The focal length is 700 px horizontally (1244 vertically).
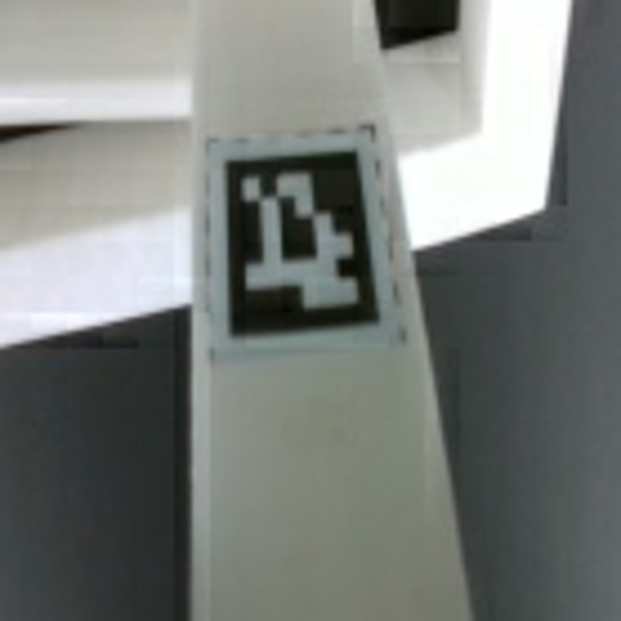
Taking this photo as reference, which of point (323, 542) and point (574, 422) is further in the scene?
point (574, 422)

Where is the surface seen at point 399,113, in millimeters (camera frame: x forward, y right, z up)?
(203, 25, 31)

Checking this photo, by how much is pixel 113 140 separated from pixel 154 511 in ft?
0.374

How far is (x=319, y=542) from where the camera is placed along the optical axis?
8.1 cm

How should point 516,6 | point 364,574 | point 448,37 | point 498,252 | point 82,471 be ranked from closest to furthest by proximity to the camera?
point 364,574 → point 516,6 → point 448,37 → point 498,252 → point 82,471

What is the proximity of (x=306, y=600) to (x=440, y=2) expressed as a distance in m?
0.156

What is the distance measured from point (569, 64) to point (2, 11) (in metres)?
0.169

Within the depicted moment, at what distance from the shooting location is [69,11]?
197mm

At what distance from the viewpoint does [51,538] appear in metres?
0.295

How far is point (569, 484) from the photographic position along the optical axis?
310 mm

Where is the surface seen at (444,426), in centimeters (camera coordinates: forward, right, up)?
(28.9, 5.5, -2.7)

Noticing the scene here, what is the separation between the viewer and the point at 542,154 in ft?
0.655

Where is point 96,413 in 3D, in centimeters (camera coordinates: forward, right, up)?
(26.9, -8.3, -2.2)

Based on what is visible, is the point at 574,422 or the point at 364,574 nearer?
the point at 364,574

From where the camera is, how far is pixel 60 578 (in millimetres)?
305

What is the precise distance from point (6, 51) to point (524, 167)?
0.466ft

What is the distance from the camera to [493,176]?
0.659 ft

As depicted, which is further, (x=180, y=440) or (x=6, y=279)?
(x=180, y=440)

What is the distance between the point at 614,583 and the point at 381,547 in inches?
11.88

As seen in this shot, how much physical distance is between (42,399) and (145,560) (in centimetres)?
6.7

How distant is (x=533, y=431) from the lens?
29.5cm

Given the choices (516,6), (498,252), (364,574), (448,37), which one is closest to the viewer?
(364,574)

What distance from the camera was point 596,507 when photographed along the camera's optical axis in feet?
1.043
